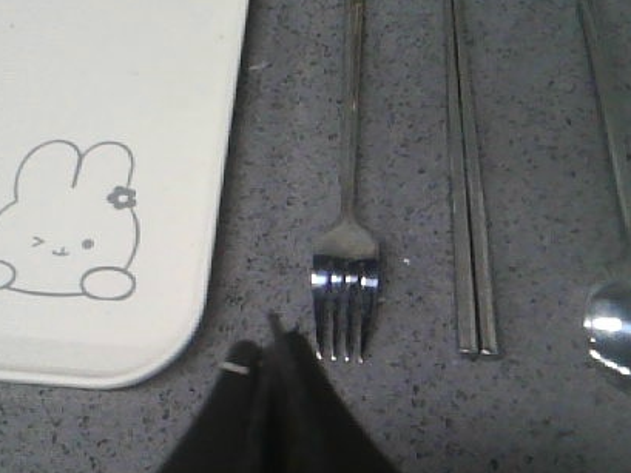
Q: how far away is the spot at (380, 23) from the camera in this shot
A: 34.8 cm.
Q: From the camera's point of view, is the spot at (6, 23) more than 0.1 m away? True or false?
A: true
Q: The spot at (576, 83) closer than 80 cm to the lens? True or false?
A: true
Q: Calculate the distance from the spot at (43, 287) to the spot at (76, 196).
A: ~4.0 cm
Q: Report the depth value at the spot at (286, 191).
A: Close to 30.5 cm.
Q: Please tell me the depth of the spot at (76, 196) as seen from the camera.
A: The camera is 30.0 cm from the spot at (76, 196).
